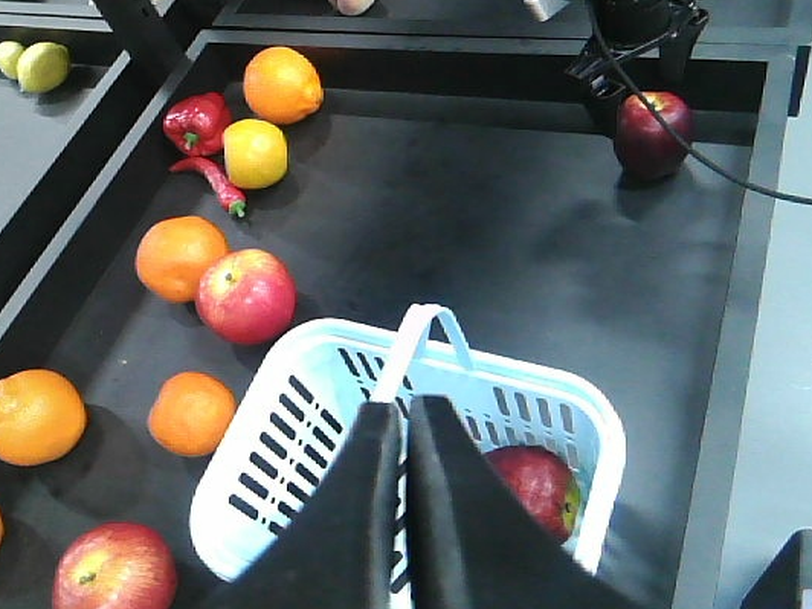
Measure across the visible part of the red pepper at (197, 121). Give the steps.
True span ≈ 7.7 cm
Opposite edges: (197, 95), (197, 154)
Span in pixels = 154 − 95 = 59 px
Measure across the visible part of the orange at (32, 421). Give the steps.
True span ≈ 9.0 cm
Opposite edges: (32, 370), (32, 464)
Span in pixels = 464 − 370 = 94 px
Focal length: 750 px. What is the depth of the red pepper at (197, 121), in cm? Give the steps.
Distance = focal length × true span ÷ span in pixels = 750 × 7.7 ÷ 59 = 97.9 cm
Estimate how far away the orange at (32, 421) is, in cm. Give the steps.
Distance = focal length × true span ÷ span in pixels = 750 × 9.0 ÷ 94 = 71.8 cm
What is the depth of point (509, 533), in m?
0.078
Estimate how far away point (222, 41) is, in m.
1.014
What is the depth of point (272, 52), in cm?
94.4
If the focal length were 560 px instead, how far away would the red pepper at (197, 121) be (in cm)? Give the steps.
Distance = focal length × true span ÷ span in pixels = 560 × 7.7 ÷ 59 = 73.1 cm
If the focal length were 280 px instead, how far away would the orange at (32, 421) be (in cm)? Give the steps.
Distance = focal length × true span ÷ span in pixels = 280 × 9.0 ÷ 94 = 26.8 cm
